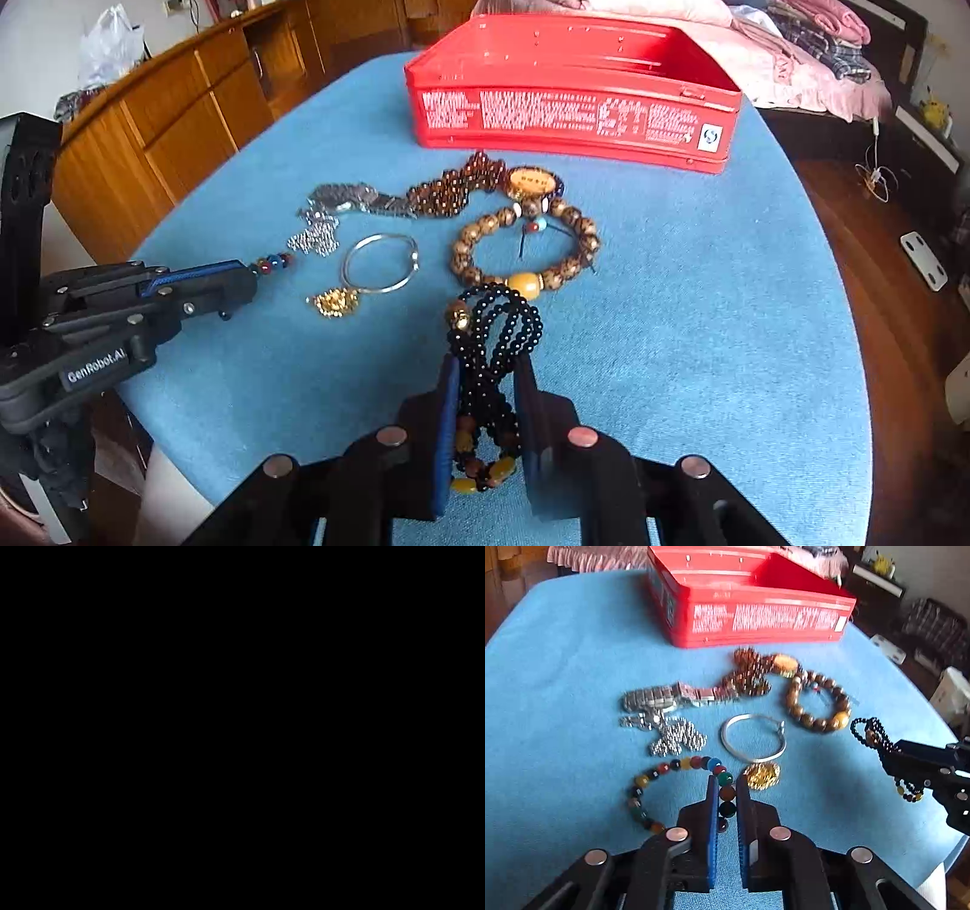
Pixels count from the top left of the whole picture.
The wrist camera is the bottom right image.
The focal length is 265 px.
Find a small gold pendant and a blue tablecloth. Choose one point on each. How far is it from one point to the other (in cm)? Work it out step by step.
Small gold pendant: pixel (761, 774), depth: about 17.1 cm
Blue tablecloth: pixel (511, 723), depth: about 16.1 cm
Offset across the image: about 20.0 cm
Depth offset = 17.1 - 16.1 = 1.0 cm
Distance = sqrt(offset across the image^2 + depth offset^2) = sqrt(20.0^2 + 1.0^2) = 20.0 cm
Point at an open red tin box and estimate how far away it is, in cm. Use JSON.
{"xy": [761, 621], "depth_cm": 27.3}
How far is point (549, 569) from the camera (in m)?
2.12
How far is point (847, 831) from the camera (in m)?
0.15
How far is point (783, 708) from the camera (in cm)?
22.6
